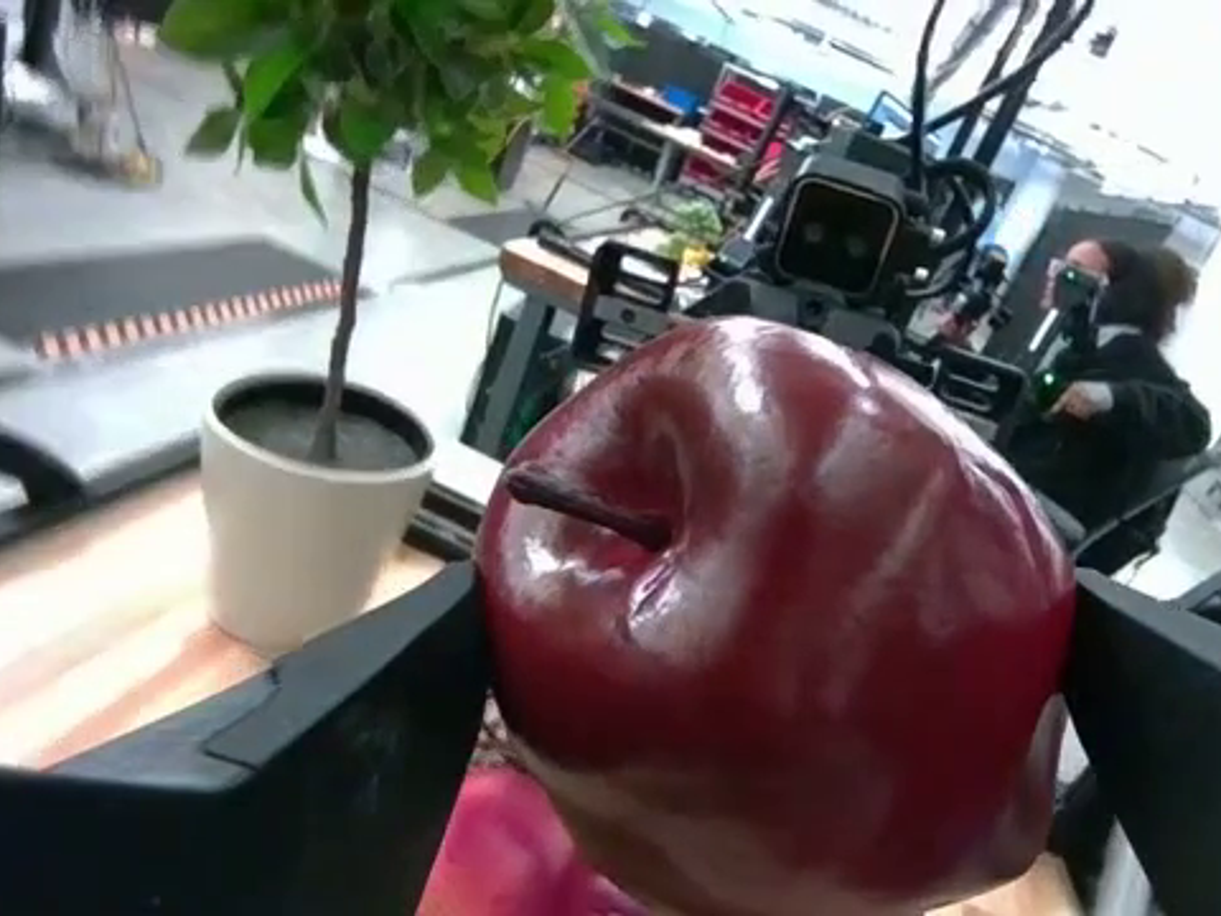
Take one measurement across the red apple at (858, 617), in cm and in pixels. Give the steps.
Actual size ≈ 6.5 cm
Edges: (489, 617), (1069, 617)
Size in pixels = 1069 - 489 = 580 px
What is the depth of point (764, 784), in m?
0.082
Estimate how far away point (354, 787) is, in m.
0.069
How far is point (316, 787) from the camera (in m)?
0.063
